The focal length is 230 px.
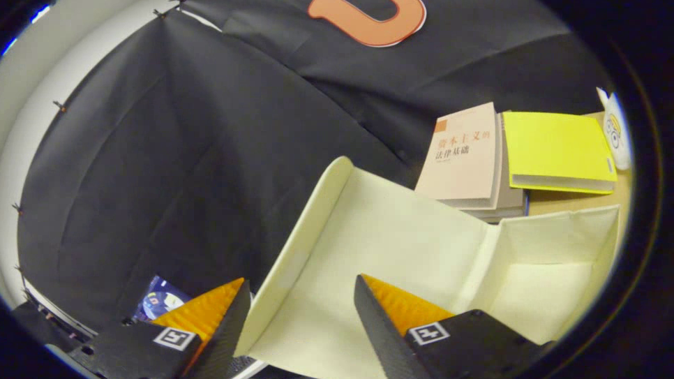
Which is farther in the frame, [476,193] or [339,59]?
[339,59]

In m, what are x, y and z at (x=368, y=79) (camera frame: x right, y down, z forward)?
(0.117, -0.405, 0.647)

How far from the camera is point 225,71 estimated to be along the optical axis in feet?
2.128

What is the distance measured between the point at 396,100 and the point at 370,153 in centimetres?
26.3

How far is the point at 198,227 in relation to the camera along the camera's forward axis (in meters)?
0.685

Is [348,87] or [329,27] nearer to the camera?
[329,27]

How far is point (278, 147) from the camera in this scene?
75.1cm

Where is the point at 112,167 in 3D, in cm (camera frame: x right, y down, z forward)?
(-84.6, -9.9, 52.6)

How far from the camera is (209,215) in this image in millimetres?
700

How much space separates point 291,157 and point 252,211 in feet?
0.860

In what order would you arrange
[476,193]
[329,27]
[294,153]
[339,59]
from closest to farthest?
[476,193] < [329,27] < [339,59] < [294,153]

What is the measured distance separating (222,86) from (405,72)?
628mm

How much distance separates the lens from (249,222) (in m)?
0.752

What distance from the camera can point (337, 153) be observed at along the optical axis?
2.681 feet

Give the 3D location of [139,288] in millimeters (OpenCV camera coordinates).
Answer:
(-803, 498, 566)

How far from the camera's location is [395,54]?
51.7 cm

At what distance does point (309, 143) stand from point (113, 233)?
899 millimetres

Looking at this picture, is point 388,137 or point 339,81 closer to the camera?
point 339,81

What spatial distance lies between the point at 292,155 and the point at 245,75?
39.6cm

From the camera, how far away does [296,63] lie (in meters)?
0.696

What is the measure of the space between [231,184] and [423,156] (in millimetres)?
719

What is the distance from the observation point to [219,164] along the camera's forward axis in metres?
0.700

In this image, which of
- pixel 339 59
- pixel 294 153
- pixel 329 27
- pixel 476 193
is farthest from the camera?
pixel 294 153
